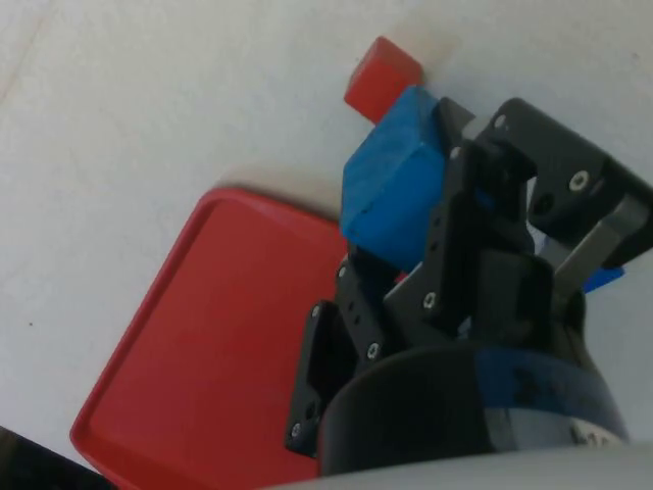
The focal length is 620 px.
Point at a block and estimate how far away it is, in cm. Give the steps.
Pixel: (386, 70)
Edge pixels: (360, 112), (404, 52)
Size in pixels = sqrt((404 - 360)**2 + (112 - 52)**2) = 74 px
Actual size ~ 3.9 cm
Depth = focal length * actual size / size in pixels = 620 * 3.9 / 74 = 32.7 cm
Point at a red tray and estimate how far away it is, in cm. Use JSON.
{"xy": [185, 410], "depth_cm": 54.1}
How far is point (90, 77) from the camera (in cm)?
35.7
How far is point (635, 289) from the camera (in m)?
0.395
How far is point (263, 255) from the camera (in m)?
0.419
